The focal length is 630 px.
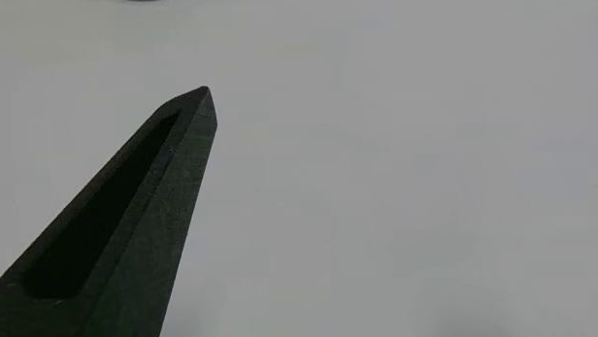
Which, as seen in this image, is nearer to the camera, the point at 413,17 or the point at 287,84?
the point at 287,84

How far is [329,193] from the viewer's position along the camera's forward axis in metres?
0.272

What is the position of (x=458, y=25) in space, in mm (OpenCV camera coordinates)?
(100, -89, 378)

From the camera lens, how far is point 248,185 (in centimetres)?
27.7

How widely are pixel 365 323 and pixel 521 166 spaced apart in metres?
0.113

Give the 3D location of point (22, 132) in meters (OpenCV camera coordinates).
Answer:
(-0.123, -0.017, 0.306)

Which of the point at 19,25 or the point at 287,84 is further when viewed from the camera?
the point at 19,25

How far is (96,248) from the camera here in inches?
3.57

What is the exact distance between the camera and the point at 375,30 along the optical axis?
0.373 metres

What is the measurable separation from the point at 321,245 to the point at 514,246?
0.255ft

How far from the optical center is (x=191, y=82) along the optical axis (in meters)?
0.336

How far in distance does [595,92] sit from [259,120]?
0.599 feet

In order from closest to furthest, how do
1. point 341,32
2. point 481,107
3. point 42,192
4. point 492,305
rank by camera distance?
1. point 492,305
2. point 42,192
3. point 481,107
4. point 341,32

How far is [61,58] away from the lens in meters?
0.351

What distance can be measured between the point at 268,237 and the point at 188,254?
3.0 cm

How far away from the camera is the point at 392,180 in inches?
10.92

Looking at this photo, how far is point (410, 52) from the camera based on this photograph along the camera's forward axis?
0.355 meters

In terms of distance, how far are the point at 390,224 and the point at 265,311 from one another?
0.205 ft

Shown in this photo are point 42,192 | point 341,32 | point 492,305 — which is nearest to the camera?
point 492,305

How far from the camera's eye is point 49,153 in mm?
295

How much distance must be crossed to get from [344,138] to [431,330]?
109 mm

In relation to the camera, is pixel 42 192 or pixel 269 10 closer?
pixel 42 192

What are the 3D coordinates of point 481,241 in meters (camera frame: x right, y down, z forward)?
(0.075, 0.030, 0.250)
